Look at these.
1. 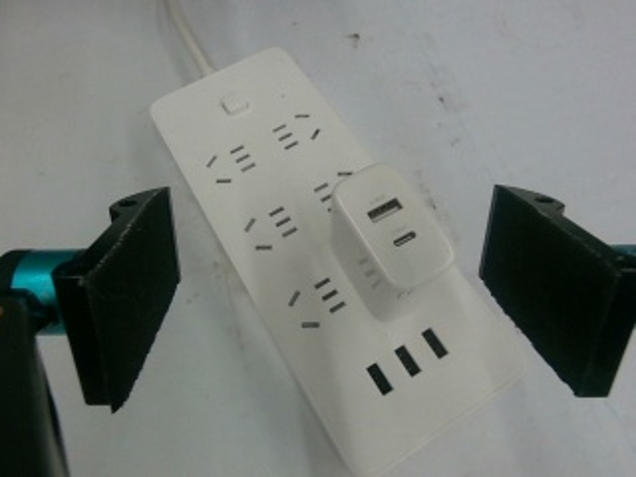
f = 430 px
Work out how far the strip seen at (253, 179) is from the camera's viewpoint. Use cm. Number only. 21.5
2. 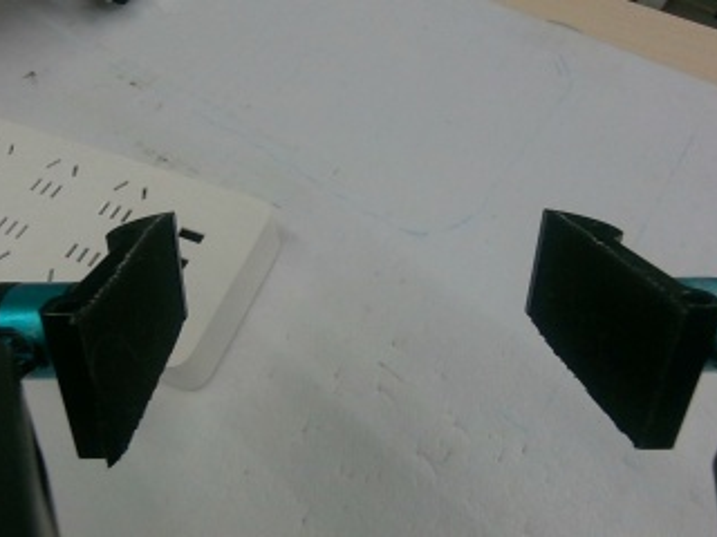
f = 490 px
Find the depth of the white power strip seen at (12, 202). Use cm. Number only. 21.9
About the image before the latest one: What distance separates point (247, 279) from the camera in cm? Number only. 19.4
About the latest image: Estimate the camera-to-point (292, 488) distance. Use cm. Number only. 18.6
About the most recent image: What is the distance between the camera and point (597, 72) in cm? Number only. 31.0
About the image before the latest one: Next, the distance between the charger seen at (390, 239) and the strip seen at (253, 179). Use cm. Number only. 9.2
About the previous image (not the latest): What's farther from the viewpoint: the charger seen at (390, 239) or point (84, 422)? point (84, 422)
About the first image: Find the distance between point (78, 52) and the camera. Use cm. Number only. 29.0
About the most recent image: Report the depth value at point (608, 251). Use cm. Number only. 9.0
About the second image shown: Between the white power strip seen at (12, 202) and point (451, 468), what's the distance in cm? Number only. 23.1
